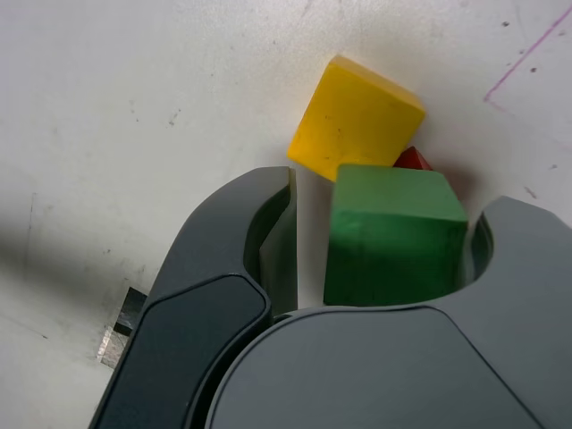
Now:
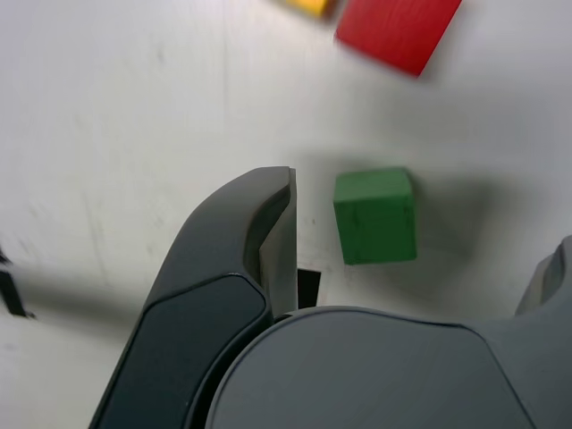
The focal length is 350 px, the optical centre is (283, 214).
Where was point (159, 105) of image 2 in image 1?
[160, 163]
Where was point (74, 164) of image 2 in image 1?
[44, 168]
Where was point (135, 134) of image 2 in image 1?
[123, 175]
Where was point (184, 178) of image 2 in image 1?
[158, 230]
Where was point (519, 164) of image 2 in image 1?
hidden
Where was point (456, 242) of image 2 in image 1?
hidden
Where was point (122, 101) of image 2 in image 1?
[122, 143]
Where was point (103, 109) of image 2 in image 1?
[98, 139]
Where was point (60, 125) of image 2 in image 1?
[42, 130]
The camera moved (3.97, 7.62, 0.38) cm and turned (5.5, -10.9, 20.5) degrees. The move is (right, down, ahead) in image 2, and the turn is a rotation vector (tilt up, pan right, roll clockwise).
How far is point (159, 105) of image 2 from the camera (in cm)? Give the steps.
Match in image 1: (160, 163)
Lens distortion: small
With the camera's turn undone = (160, 163) rotated by (-5.5, 10.9, -20.5) degrees = (226, 230)
Disparity in y = 230 − 105 = 125 px
Pixels from centre = 230 − 214 = 16 px
Depth = (focal length × move down − pixels from centre × move ahead) / disparity = (350 × 7.62 − 16 × 0.38) / 125 = (2667 − 6.08) / 125 = 2660.92 / 125 = 21.3 cm
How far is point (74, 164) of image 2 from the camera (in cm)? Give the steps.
Match in image 1: (44, 168)
Lens distortion: small
With the camera's turn undone = (44, 168) rotated by (-5.5, 10.9, -20.5) degrees = (135, 271)
Disparity in y = 271 − 164 = 107 px
Pixels from centre = 271 − 214 = 57 px
Depth = (focal length × move down − pixels from centre × move ahead) / disparity = (350 × 7.62 − 57 × 0.38) / 107 = (2667 − 21.66) / 107 = 2645.34 / 107 = 24.7 cm
